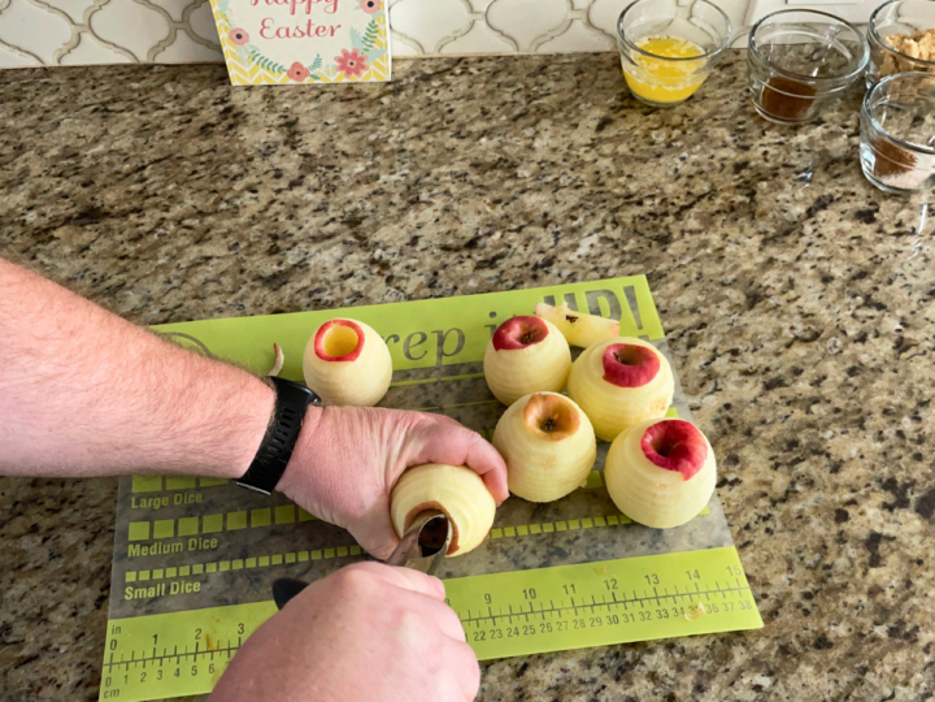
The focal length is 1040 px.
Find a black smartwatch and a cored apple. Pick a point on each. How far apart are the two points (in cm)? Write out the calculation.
Black smartwatch: pixel (278, 436), depth ≈ 67.8 cm
Cored apple: pixel (446, 499), depth ≈ 65.1 cm
Difference in the image plane ≈ 11.5 cm
Depth difference = 67.8 − 65.1 = 2.7 cm
Distance = √(difference in the image plane² + depth difference²) = √(11.5² + 2.7²) = 11.8 cm
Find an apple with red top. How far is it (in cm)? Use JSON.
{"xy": [661, 472], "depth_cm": 66.3}
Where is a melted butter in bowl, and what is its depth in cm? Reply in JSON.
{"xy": [665, 69], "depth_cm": 90.5}
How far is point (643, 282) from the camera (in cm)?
81.3
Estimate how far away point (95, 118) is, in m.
0.927
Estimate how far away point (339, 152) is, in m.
0.907
